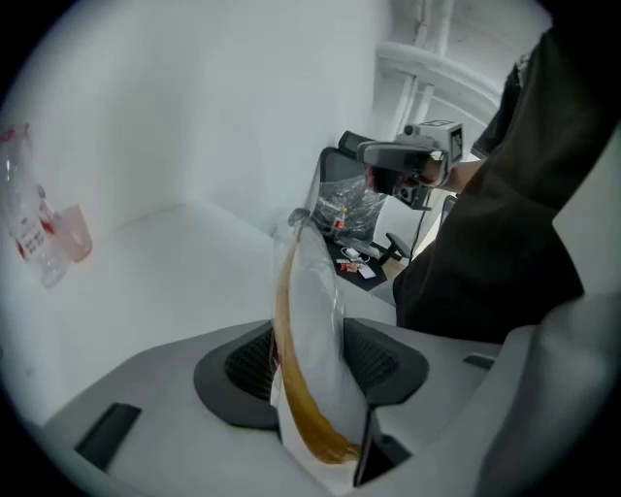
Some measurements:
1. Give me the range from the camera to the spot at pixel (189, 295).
17.0 cm
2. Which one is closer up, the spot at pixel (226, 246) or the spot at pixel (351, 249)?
the spot at pixel (226, 246)
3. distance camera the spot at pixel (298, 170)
76.9 cm
